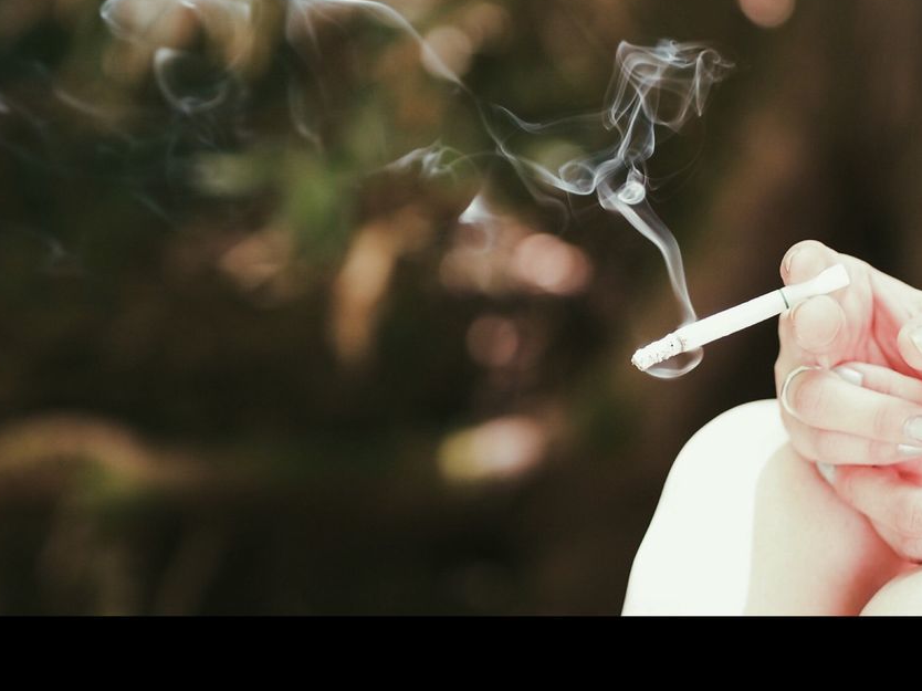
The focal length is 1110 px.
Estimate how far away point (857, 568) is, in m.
0.382
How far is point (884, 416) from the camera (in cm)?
36.0
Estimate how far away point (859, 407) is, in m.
0.361
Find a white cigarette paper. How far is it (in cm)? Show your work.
Position in the image: (739, 318)
Edges: (634, 362), (846, 273)
Size in pixels = √((846 - 634)² + (362 - 273)²) = 230 px
Actual size ≈ 7.3 cm
Distance = focal length · actual size / size in pixels = 1110 · 7.3 / 230 = 35.2 cm
